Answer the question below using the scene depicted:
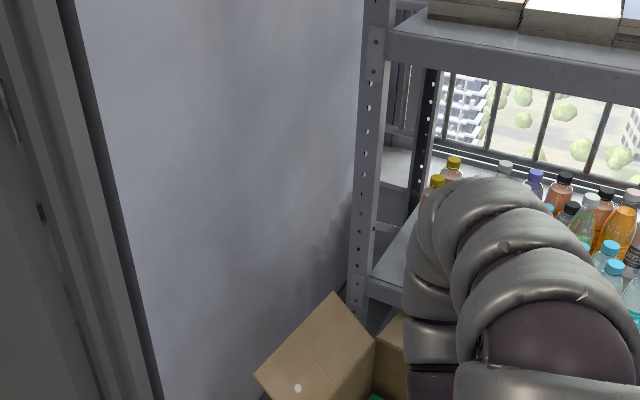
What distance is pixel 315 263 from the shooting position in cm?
157.9

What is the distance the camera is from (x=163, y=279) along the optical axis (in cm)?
94.5

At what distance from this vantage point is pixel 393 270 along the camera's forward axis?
1298mm

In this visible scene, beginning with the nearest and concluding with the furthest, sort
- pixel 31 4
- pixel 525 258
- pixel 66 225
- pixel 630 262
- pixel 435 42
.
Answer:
pixel 525 258 < pixel 31 4 < pixel 66 225 < pixel 435 42 < pixel 630 262

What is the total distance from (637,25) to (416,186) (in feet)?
2.629

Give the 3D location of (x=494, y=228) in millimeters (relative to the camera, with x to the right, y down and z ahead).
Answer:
(136, 22, 418)

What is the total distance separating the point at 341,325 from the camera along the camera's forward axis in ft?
3.830

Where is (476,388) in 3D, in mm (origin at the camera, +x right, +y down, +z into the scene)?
(91, 110, 313)

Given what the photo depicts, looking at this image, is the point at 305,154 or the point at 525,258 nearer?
the point at 525,258

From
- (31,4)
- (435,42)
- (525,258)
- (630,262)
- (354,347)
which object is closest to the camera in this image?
(525,258)

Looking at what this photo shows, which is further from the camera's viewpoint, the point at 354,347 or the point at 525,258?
the point at 354,347

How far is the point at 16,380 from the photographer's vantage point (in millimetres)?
1141

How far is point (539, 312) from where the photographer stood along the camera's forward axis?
1.073ft

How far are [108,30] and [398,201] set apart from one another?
1130 mm

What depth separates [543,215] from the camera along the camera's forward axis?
427 mm

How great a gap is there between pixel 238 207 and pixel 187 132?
253 millimetres

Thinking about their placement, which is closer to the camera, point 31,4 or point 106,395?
point 31,4

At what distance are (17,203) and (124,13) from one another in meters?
0.311

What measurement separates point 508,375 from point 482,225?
17.3 cm

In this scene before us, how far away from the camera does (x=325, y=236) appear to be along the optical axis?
159.0cm

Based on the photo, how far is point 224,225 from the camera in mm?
1074

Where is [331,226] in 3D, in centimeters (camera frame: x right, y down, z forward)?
(3.4, 7.9, 161.2)

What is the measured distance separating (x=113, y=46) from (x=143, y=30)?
5.7cm
